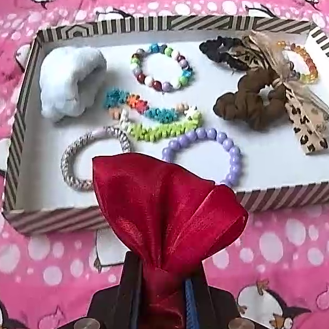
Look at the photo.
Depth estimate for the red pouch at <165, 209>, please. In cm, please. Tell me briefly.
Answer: From the lens, the red pouch at <165, 209> is about 11.2 cm away.
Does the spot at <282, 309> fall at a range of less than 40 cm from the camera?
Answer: Yes.
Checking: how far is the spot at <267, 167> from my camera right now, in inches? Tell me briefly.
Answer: The range from the camera to the spot at <267, 167> is 10.7 in.
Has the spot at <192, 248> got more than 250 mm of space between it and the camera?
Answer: No.
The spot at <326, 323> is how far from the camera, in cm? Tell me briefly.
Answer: In this image, the depth of the spot at <326, 323> is roughly 19.7 cm.
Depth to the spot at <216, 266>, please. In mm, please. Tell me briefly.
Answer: The z-distance from the camera to the spot at <216, 266> is 223 mm.
